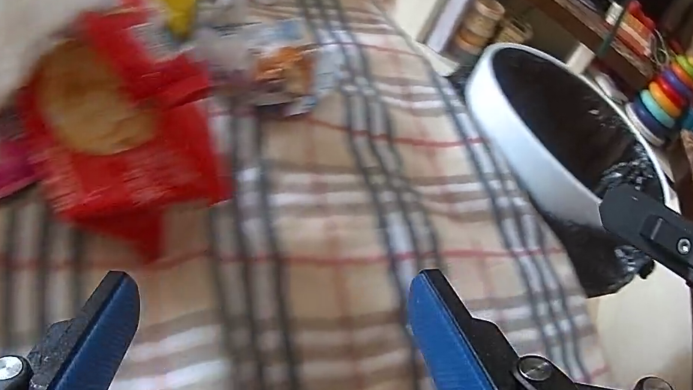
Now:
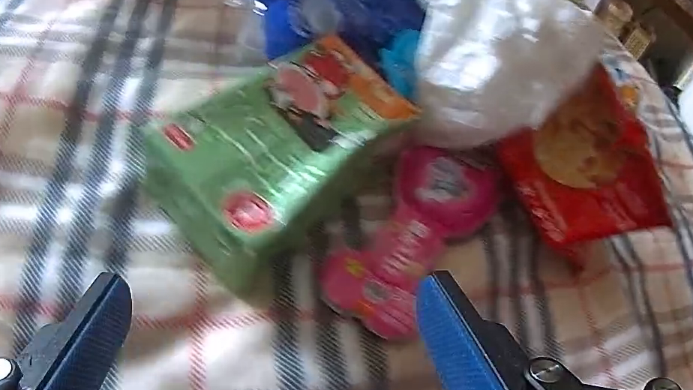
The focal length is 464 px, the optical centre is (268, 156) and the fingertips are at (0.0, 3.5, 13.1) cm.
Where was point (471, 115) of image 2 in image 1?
out of view
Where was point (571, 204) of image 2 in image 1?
[89, 170]
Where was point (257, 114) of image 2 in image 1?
out of view
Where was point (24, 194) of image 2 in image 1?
out of view
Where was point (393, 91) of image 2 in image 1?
out of view
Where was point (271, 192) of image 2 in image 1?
out of view
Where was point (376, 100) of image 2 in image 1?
out of view
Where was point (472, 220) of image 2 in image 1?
out of view
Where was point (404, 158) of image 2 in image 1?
out of view
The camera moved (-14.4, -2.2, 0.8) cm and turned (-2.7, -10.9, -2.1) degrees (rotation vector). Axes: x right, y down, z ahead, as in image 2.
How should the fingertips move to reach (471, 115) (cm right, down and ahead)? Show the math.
Same point in image 1: out of view, so can't triangulate
Depth ≈ 15.0 cm
Right of the camera ≈ 7.0 cm
Down from the camera ≈ -1.4 cm
From the fingertips = (right, down, depth) - fingertips = (7.0, -1.4, 15.0) - (0.0, 3.5, 13.1) = (7.0, -4.9, 1.9) cm
If I closed now, would that point be between the fingertips? no
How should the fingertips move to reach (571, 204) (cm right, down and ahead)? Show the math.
Same point in image 1: (89, 170)
Lens distortion: too large to triangulate
Depth ≈ 14.6 cm
Right of the camera ≈ 11.3 cm
Down from the camera ≈ 1.8 cm
From the fingertips = (right, down, depth) - fingertips = (11.3, 1.8, 14.6) - (0.0, 3.5, 13.1) = (11.3, -1.7, 1.5) cm
If I closed now, would that point be between the fingertips? no
